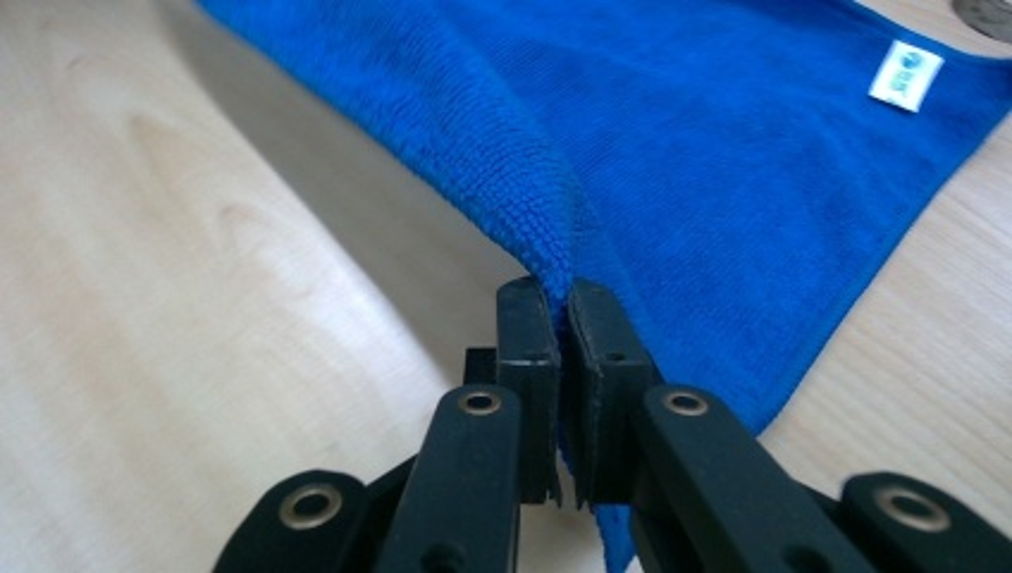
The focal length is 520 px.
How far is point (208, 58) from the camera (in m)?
0.208
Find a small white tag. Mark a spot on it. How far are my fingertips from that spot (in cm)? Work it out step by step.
Where the fingertips would meet: pixel (546, 316), depth ≈ 11.2 cm
Small white tag: pixel (908, 70), depth ≈ 24.4 cm
Forward = object depth - fingertip depth = 24.4 - 11.2 = 13.2 cm
Right of the fingertips ≈ 18.2 cm
Down from the fingertips ≈ -10.9 cm
Straight-line distance = sqrt(forward^2 + right^2 + down^2) = sqrt(13.2^2 + 18.2^2 + (-10.9)^2) = 25.0 cm
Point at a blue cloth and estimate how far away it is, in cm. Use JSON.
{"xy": [659, 139], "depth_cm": 20.4}
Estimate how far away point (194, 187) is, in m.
0.175
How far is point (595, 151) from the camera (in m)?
0.197
